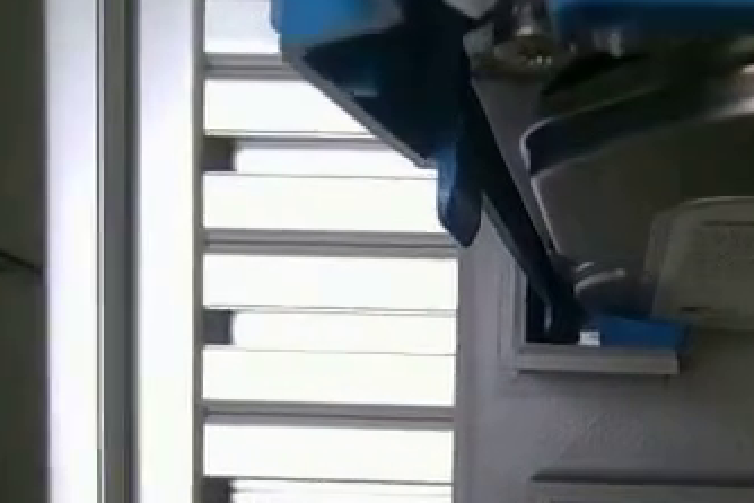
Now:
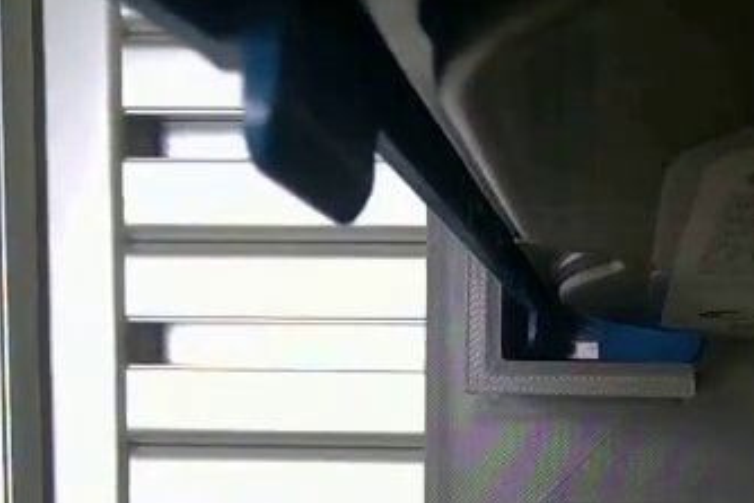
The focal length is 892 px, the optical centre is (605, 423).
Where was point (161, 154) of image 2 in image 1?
[233, 169]
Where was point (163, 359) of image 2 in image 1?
[230, 341]
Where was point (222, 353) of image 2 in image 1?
[282, 336]
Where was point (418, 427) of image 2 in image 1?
[448, 401]
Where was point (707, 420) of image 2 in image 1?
[689, 397]
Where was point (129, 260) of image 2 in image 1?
[207, 257]
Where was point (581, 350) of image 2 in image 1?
[585, 338]
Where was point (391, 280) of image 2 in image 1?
[428, 278]
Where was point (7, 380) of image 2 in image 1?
[102, 357]
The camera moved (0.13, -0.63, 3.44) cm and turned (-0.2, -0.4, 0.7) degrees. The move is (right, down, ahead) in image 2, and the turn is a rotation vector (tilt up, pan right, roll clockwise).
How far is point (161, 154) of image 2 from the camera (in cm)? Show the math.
Same point in image 1: (233, 169)
Lens distortion: small
Corrected for the turn = (233, 169) rotated by (0.2, 0.4, -0.7) degrees = (237, 171)
Disparity in x = 237 − 161 = 76 px
Pixels from centre = 237 − 605 = -368 px
Depth = (focal length × move right − pixels from centre × move ahead) / disparity = (892 × 0.13 − (-368) × 3.44) / 76 = (115.96 − (-1265.92)) / 76 = 1381.88 / 76 = 18.2 cm
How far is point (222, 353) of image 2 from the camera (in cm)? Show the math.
Same point in image 1: (282, 336)
Lens distortion: small
Corrected for the turn = (282, 336) rotated by (0.2, 0.4, -0.7) degrees = (288, 337)
Disparity in x = 288 − 222 = 66 px
Pixels from centre = 288 − 605 = -317 px
Depth = (focal length × move right − pixels from centre × move ahead) / disparity = (892 × 0.13 − (-317) × 3.44) / 66 = (115.96 − (-1090.48)) / 66 = 1206.44 / 66 = 18.3 cm
